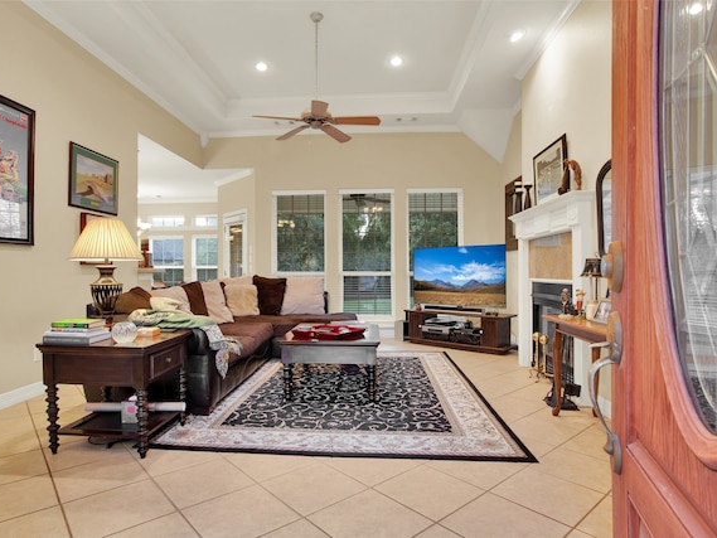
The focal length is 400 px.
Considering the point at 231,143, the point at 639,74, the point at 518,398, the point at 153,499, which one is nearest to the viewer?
the point at 639,74

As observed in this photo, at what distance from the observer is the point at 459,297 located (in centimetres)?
557

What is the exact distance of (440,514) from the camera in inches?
66.9

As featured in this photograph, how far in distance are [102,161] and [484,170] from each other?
5191 mm

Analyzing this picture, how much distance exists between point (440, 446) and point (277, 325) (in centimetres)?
254

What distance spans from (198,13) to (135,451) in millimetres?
3885

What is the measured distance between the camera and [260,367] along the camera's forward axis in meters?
4.07

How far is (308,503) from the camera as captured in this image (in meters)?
1.76

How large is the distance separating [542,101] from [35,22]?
182 inches

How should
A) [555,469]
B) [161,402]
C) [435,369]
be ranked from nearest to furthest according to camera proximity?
[555,469]
[161,402]
[435,369]

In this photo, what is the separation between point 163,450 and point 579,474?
2.21 meters

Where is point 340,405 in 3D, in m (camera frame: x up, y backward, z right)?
(-1.02, -3.01, -0.14)

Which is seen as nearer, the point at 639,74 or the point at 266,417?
the point at 639,74

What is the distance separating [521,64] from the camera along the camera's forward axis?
451 centimetres

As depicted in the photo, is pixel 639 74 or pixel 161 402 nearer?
pixel 639 74

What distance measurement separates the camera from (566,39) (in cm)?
362

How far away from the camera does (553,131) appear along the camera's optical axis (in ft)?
12.7

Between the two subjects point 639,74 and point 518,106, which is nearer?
point 639,74

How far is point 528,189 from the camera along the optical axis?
4.40 meters

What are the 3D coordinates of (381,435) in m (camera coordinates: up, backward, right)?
(-1.02, -2.47, 0.14)

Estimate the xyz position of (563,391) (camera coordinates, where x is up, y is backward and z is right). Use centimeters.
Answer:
(-92, -310, 154)

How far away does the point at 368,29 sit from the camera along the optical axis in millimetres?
4245

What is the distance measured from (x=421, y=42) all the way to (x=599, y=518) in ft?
14.9
